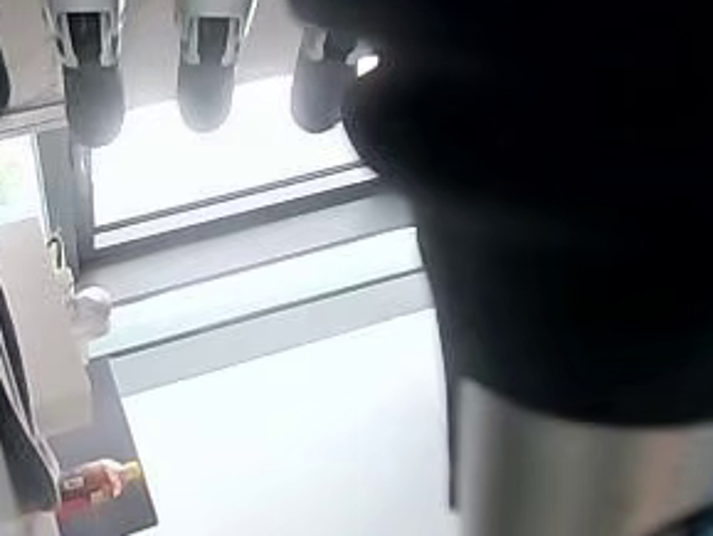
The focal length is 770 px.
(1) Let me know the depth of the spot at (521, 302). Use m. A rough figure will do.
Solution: The depth is 0.06 m.
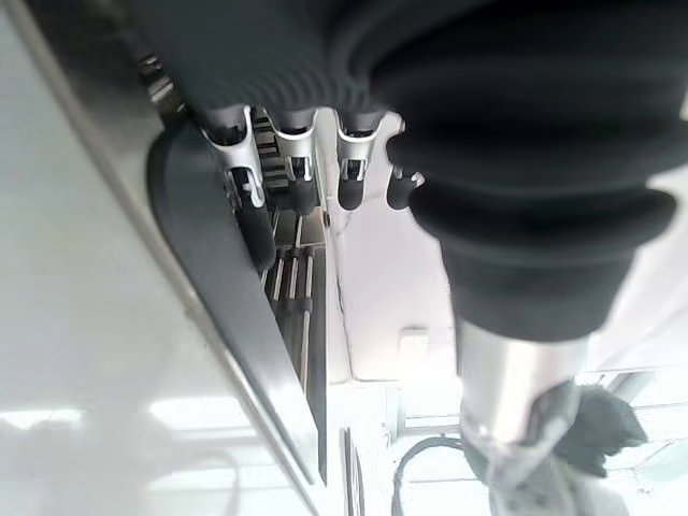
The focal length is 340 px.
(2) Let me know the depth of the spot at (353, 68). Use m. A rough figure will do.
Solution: The depth is 0.06 m.
